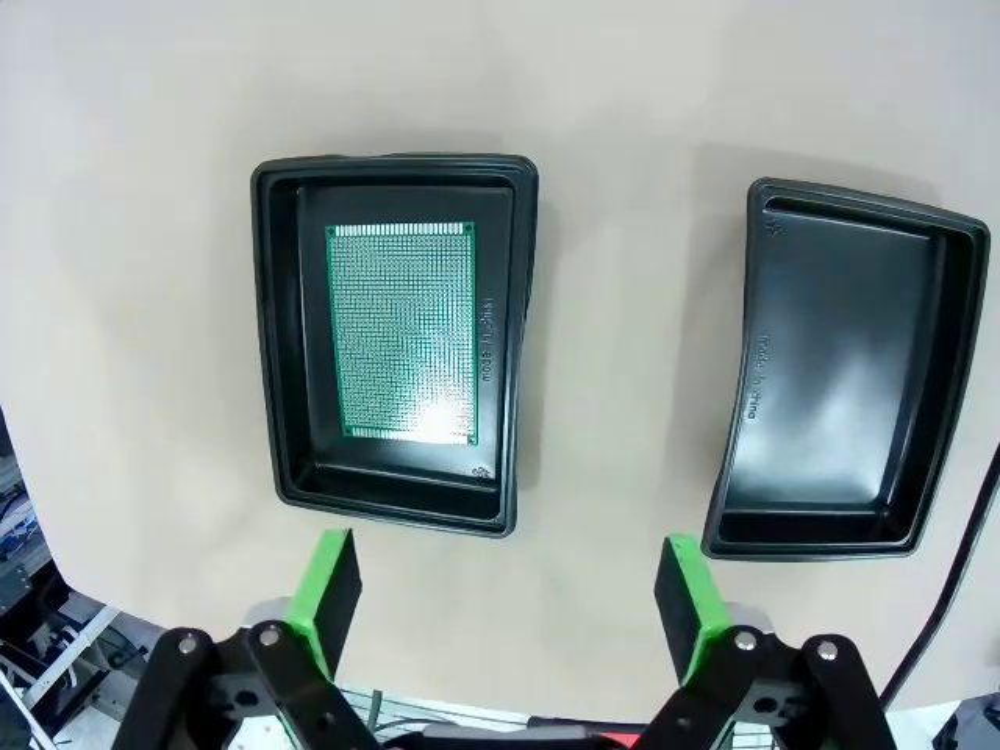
Query: Where along the depth axis is the thin flat green circuit board, counting from the camera, in centimeters?
Result: 29.2 centimetres.
Query: What would the thin flat green circuit board measure tip to tip, in centimeters?
Result: 12.0 centimetres.
